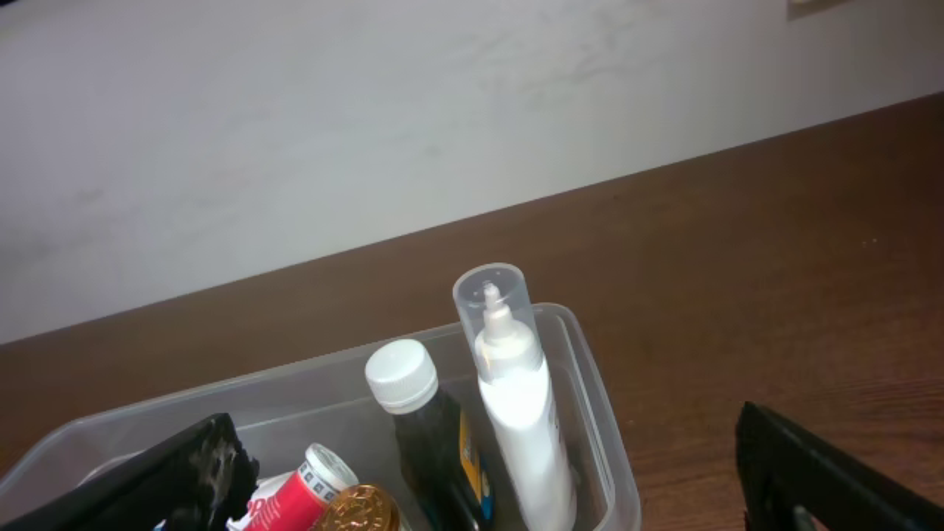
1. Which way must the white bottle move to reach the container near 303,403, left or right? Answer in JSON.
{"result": "left"}
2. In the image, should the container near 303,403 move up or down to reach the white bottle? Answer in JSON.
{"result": "up"}
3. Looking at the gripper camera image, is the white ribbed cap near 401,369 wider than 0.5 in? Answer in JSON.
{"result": true}
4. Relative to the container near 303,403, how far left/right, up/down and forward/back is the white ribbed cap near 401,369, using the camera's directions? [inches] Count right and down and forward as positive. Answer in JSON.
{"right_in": 2.6, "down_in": -1.4, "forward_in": -2.6}
